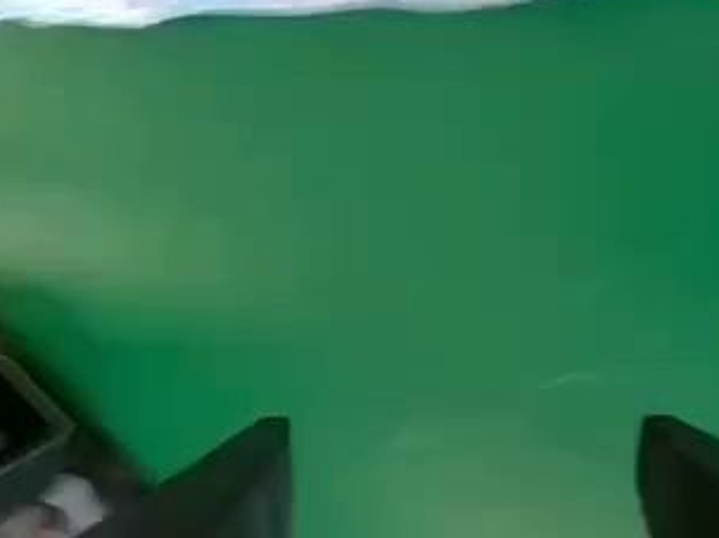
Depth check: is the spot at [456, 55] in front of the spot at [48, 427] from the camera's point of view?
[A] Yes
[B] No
A
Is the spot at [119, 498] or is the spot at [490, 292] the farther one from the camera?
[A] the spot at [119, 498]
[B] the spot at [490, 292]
A
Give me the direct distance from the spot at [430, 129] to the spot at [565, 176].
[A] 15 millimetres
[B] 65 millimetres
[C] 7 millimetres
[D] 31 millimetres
D
